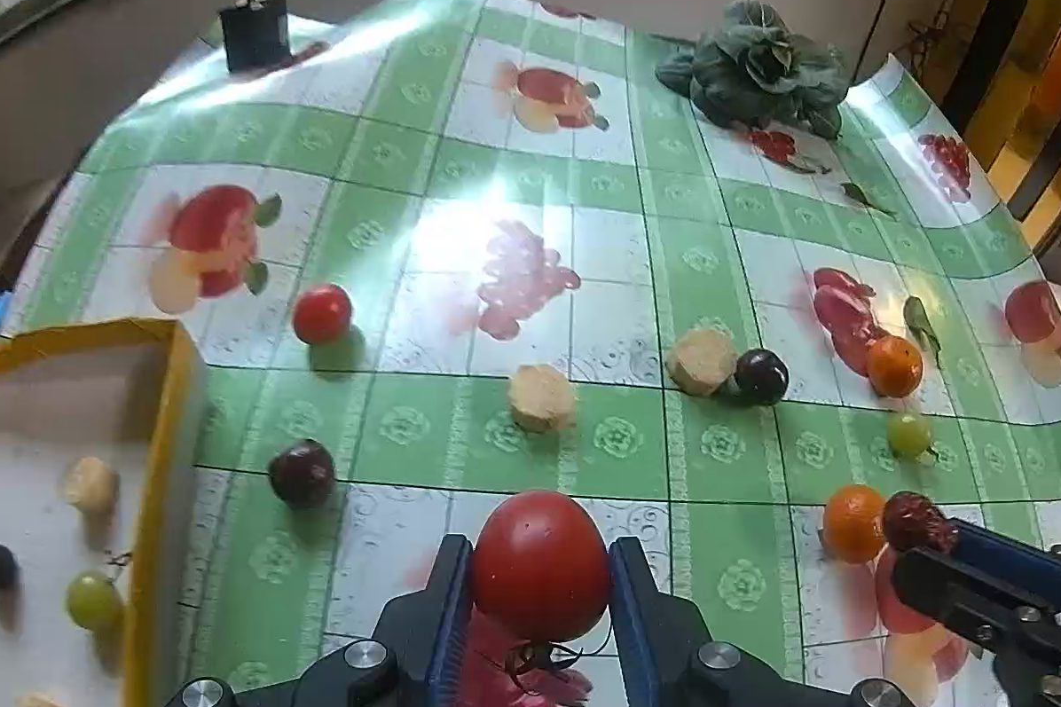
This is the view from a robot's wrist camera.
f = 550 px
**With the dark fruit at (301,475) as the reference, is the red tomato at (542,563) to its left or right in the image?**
right

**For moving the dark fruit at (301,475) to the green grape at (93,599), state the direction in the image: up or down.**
down

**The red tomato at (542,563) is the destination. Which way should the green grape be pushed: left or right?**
right

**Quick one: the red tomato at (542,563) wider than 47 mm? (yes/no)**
No.

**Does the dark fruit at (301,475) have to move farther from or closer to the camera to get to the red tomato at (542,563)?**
closer

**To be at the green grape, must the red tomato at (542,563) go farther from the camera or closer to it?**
farther

